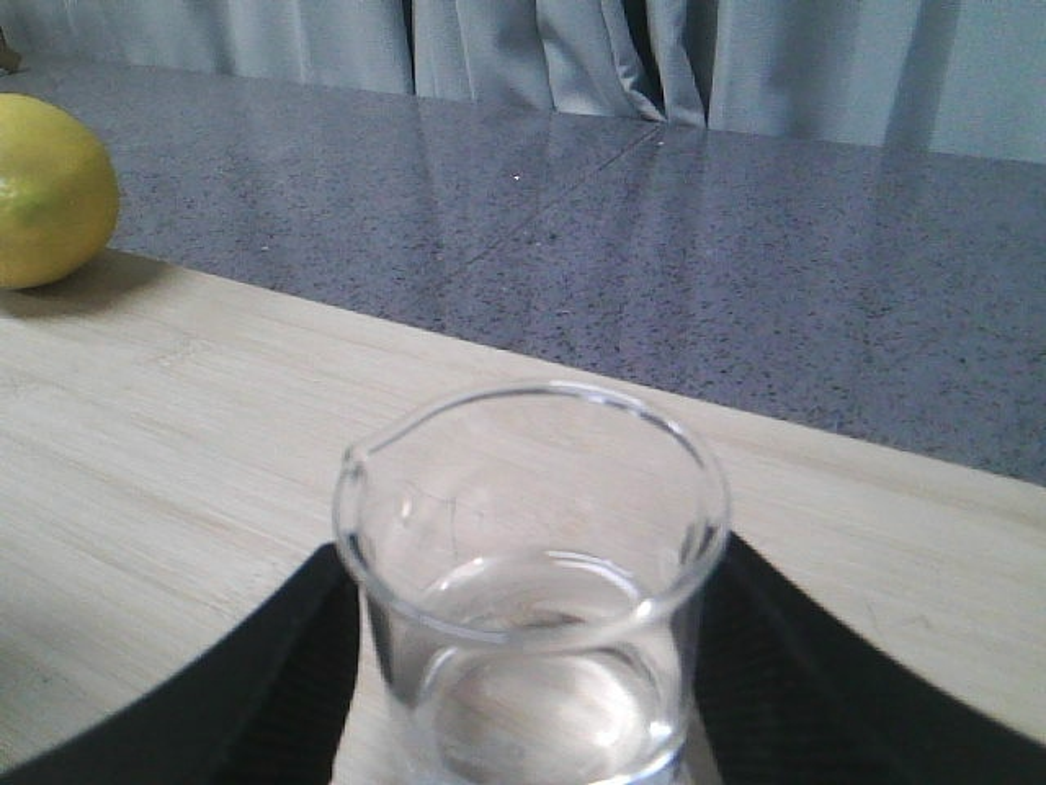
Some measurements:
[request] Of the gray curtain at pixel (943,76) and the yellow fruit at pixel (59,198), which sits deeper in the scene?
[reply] the gray curtain
